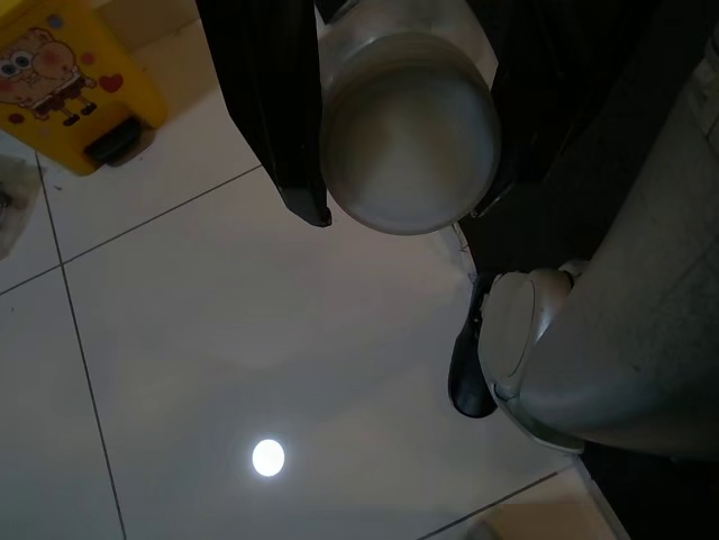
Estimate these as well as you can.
* **the pale round container at pixel (410, 128) or point (539, 345) farther away:** point (539, 345)
* **point (372, 120) or point (698, 361) farther away:** point (698, 361)
* **point (275, 413) or point (429, 225) farther away:** point (275, 413)
* **point (427, 135) or point (115, 498) farther away:** point (115, 498)
* **measured distance the pale round container at pixel (410, 128) to point (698, 361) (cm):** 11
